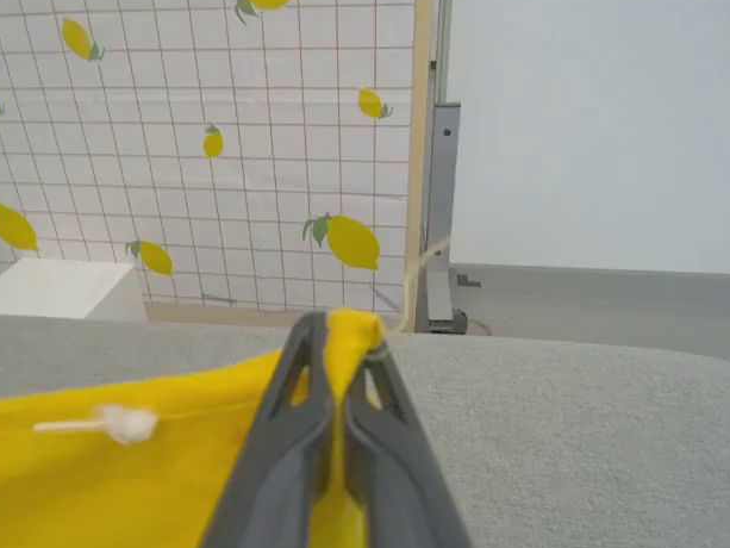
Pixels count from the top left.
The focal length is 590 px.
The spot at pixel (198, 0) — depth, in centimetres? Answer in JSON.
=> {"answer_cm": 75.1}
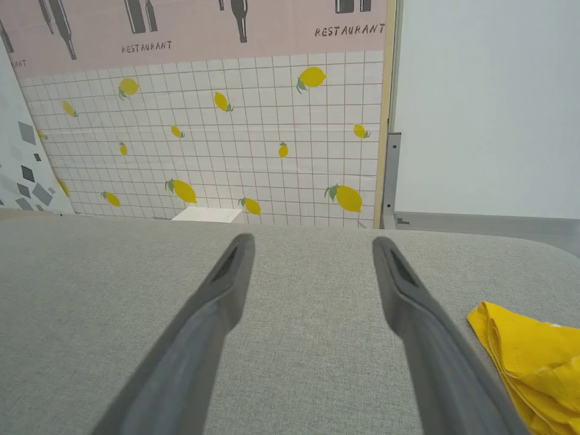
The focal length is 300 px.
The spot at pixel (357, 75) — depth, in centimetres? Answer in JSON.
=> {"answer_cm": 77.4}
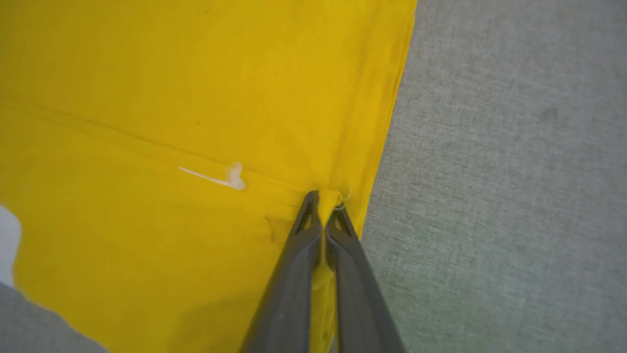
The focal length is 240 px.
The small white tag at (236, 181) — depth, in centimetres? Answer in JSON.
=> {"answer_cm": 10.0}
